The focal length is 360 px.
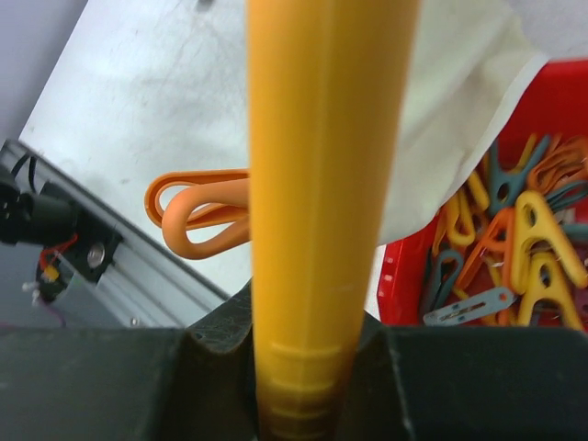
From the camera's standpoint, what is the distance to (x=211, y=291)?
1.151 feet

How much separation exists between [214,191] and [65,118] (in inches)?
22.91

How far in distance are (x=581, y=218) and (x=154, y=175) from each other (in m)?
0.40

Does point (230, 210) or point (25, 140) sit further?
point (25, 140)

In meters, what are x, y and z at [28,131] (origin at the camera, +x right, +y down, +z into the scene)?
(-0.449, -0.148, 0.607)

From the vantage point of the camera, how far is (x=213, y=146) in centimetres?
39.5

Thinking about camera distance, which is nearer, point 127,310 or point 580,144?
point 580,144

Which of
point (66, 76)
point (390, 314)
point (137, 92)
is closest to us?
point (390, 314)

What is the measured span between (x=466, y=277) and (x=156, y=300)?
0.983 feet

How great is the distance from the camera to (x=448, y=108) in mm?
169

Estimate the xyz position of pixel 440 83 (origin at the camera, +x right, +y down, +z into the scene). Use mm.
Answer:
(69, -63, 167)

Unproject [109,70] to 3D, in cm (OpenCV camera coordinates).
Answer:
(-27.1, -22.1, 53.2)

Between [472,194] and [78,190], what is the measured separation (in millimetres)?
487

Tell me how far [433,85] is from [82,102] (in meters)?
0.55

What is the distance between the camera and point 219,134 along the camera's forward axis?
39.6 cm

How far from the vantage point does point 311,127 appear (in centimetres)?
3.8

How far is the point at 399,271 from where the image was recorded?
0.655ft

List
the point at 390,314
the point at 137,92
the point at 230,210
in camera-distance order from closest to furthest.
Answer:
the point at 230,210
the point at 390,314
the point at 137,92

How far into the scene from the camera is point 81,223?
46.2 cm

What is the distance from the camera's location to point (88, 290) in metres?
0.43

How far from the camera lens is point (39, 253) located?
1.612 feet

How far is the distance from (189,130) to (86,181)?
0.603 ft

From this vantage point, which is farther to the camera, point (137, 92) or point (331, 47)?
point (137, 92)
